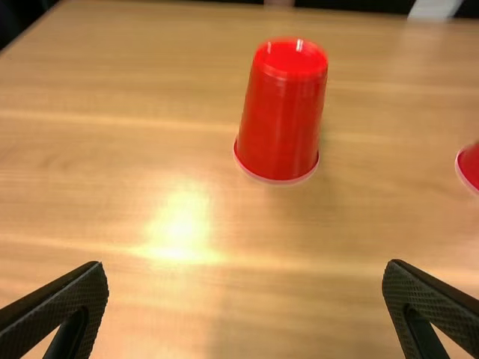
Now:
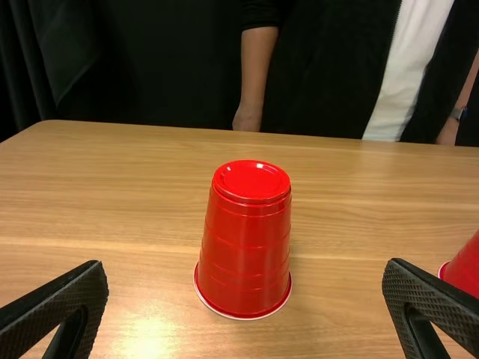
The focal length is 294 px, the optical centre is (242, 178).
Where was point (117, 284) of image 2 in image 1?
[169, 153]
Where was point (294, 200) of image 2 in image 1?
[329, 80]
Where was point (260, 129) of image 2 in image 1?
[295, 4]
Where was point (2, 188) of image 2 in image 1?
[52, 70]
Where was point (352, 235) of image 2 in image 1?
[381, 118]
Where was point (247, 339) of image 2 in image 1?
[279, 196]
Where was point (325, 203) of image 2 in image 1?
[358, 87]
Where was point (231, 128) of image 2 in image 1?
[262, 2]
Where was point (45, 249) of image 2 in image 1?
[103, 124]
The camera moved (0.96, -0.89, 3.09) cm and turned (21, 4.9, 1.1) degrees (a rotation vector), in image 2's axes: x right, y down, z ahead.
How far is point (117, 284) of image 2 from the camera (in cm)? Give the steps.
Match in image 1: (169, 153)
Lens distortion: small
Corrected for the turn = (169, 153) rotated by (-21, -4.9, -1.1) degrees = (139, 266)
Disparity in x = 139 − 117 = 22 px
Pixels from centre = 139 − 242 = -103 px
Depth = (focal length × move right − pixels from centre × move ahead) ÷ disparity = (294 × 0.96 − (-103) × 3.09) ÷ 22 = (282.24 − (-318.27)) ÷ 22 = 600.51 ÷ 22 = 27.3 cm
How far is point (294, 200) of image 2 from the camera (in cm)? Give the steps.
Match in image 1: (329, 80)
Lens distortion: small
Corrected for the turn = (329, 80) rotated by (-21, -4.9, -1.1) degrees = (298, 191)
Disparity in y = 191 − 200 = -9 px, too small to triangulate
Depth ≈ 40.9 cm
